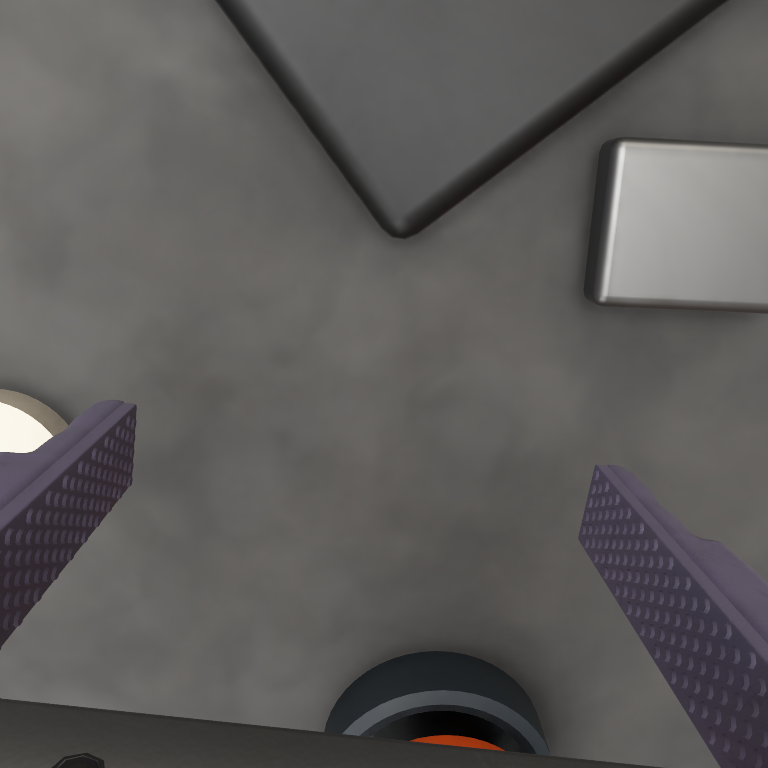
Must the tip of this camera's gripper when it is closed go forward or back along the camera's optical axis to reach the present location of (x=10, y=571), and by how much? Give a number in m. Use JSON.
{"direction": "back", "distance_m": 0.076}

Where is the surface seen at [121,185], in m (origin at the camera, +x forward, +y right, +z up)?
(0.224, -0.081, 0.061)

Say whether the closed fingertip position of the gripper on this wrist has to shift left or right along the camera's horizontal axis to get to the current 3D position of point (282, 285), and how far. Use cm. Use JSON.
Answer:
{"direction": "left", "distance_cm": 2.7}

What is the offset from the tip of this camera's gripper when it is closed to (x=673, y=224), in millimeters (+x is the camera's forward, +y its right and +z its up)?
(9, 91, 73)

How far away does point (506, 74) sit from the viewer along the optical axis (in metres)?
0.202

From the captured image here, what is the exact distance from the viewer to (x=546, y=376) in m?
0.243

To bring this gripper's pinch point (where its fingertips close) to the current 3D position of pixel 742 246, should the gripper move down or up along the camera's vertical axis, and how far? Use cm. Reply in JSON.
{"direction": "up", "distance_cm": 6.6}

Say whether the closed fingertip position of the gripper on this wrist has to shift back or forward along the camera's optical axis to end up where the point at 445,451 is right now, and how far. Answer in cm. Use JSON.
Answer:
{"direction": "forward", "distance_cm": 4.2}

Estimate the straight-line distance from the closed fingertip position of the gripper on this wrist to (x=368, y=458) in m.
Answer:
0.042

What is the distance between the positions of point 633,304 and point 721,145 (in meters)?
0.051

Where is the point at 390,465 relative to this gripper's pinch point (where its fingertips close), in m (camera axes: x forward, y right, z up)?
(0.043, 0.008, -0.003)

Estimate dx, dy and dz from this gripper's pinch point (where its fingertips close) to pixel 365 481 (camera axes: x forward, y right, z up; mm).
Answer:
(44, -1, -8)

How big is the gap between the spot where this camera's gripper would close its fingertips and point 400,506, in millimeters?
51

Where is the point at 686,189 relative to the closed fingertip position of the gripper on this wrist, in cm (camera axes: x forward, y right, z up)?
(0.7, 9.4, 8.2)

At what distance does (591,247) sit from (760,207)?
1.93 inches

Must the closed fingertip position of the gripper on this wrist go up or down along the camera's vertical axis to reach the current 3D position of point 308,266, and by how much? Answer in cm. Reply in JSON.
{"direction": "up", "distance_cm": 6.3}

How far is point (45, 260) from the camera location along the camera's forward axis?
230 mm

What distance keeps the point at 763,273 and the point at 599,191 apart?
0.055m

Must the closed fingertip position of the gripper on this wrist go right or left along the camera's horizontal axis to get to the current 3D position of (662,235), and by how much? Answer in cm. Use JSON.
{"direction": "right", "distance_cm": 8.8}

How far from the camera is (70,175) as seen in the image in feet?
0.733
